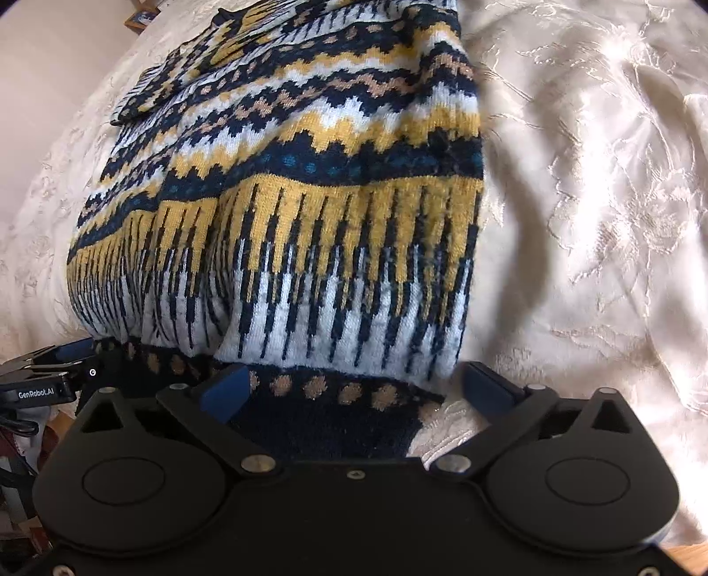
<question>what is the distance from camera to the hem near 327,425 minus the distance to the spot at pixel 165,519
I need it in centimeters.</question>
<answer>9.6 cm, approximately.</answer>
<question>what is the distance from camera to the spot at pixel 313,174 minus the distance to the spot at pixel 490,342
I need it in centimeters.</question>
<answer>2.8 cm, approximately.</answer>
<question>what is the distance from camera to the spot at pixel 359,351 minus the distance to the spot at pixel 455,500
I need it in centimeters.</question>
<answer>8.4 cm, approximately.</answer>
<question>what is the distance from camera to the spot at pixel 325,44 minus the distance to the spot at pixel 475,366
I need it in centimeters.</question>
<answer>7.0 cm, approximately.</answer>
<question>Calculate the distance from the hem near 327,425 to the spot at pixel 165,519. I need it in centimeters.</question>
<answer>The distance is about 10.0 cm.</answer>
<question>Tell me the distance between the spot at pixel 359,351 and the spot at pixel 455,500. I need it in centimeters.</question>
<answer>Approximately 8.6 cm.</answer>
